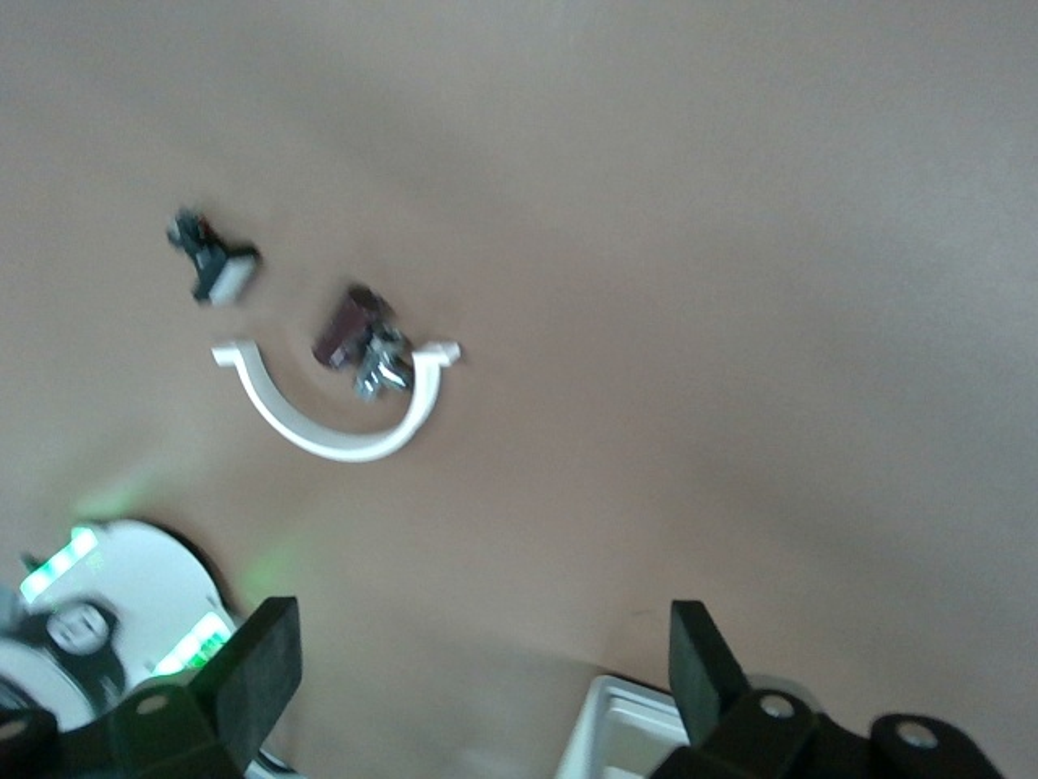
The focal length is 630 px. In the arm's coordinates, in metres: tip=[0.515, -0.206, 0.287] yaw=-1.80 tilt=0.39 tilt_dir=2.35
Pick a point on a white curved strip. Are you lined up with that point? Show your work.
White curved strip: pixel (333, 445)
Where the gripper would land: (601, 316)
Error right in the picture: about -0.210 m
Error up in the picture: about -0.116 m
Picture right, in the arm's axes = (cos(yaw), sin(yaw)) = (cos(-1.80), sin(-1.80)) = (-0.227, -0.974)
Picture up, in the arm's axes = (-sin(yaw), cos(yaw)) = (0.974, -0.227)
Move = error right * picture right + error up * picture up = -0.210 * (-0.227, -0.974) + (-0.116) * (0.974, -0.227) = (-0.065, 0.231) m
Goal = tip + move = (0.515, -0.206) + (-0.065, 0.231) = (0.450, 0.025) m
Distance to move = sqrt((-0.065)^2 + 0.231^2) = 0.240 m
Lined up (within 0.02 m)? 0.240 >= 0.02, so no
